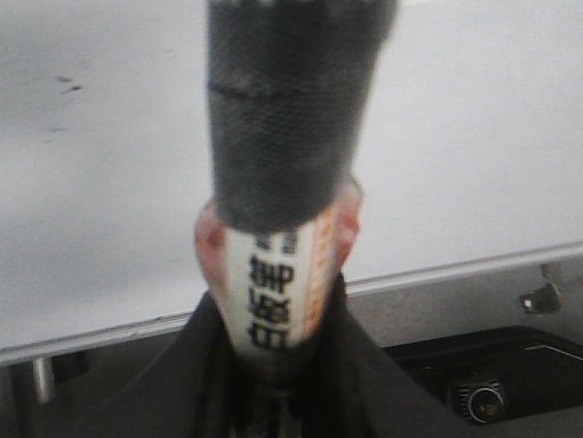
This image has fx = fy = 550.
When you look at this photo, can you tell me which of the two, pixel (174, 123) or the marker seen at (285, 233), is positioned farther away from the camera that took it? pixel (174, 123)
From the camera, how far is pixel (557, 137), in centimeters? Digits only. 22.8
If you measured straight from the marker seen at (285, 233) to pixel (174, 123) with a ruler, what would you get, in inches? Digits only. 4.8
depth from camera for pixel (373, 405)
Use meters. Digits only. 0.077
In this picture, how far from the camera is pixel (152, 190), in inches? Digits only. 8.5
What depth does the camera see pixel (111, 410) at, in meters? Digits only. 0.072
